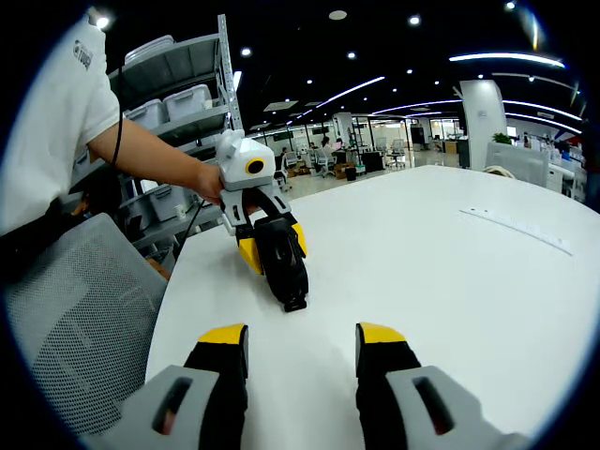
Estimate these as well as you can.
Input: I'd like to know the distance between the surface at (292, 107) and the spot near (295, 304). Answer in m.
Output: Around 6.04 metres, point to point.
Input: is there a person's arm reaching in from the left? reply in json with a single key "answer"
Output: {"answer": "yes"}
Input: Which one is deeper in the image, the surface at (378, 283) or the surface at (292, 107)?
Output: It's the surface at (292, 107).
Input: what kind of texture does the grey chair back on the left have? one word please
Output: mesh
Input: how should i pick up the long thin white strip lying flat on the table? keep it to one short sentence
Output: slide it to the table's edge so it overhangs a bit, then pinch the overhanging end gently.
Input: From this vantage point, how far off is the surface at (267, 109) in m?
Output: Looks like 4.69 metres.
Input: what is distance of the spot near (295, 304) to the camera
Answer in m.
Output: It's about 0.20 metres away.
